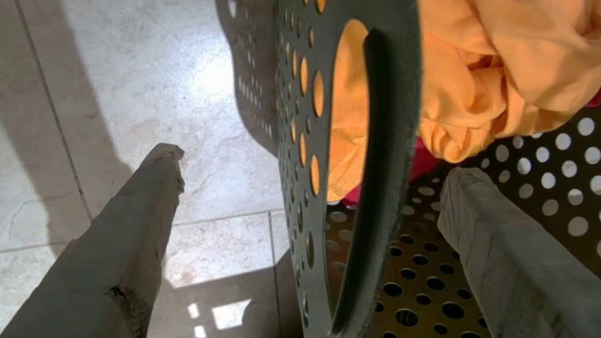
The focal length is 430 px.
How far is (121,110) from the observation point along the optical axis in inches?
18.56

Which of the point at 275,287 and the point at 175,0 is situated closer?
the point at 175,0

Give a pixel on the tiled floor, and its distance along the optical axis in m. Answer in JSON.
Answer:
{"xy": [129, 73], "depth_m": 0.454}

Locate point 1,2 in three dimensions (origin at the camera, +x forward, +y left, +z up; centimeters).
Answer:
(39.2, 28.3, 15.7)

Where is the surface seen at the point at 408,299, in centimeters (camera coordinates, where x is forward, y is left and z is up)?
(34.8, -8.8, -10.7)

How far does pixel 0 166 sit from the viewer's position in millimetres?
465

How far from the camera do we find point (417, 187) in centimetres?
50.0

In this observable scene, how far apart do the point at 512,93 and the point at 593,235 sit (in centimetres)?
14.4

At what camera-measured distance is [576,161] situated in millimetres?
354

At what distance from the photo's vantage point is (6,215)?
1.586ft

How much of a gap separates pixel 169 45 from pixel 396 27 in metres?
0.40

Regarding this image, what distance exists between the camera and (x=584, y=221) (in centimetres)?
34.7

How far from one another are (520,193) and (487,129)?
13.4 cm

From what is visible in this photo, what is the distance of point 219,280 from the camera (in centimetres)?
58.0

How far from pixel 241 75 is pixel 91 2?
164mm

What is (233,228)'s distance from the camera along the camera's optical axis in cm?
56.3
